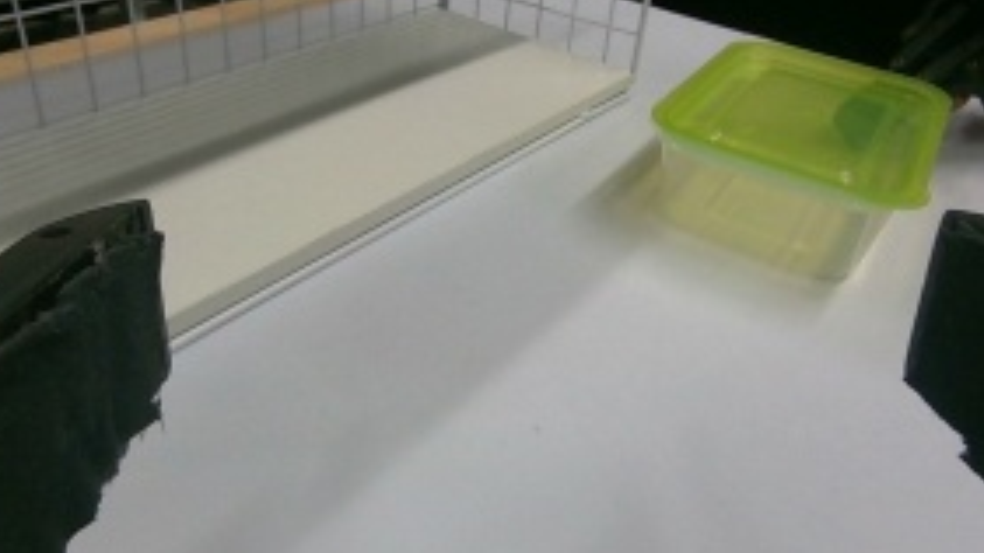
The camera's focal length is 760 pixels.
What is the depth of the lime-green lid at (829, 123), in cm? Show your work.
Actual size ≈ 10.8 cm
Endpoints: (688, 81), (933, 154)
Size in pixels = √((933 − 688)² + (154 − 81)²) = 256 px
Distance = focal length × actual size ÷ size in pixels = 760 × 10.8 ÷ 256 = 32.1 cm
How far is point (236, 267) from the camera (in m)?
0.276
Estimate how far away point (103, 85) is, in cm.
40.9
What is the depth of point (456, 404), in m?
0.247
